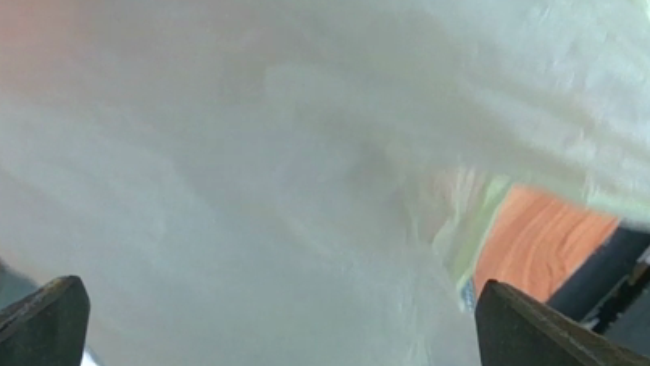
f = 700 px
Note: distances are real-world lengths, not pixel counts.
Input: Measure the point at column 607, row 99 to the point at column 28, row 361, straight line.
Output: 11.0 cm
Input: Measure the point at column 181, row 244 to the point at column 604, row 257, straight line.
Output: 27.1 cm
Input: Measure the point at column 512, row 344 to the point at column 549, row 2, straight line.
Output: 6.3 cm
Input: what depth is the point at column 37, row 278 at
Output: 18.9 cm
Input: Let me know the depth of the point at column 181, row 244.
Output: 18.4 cm
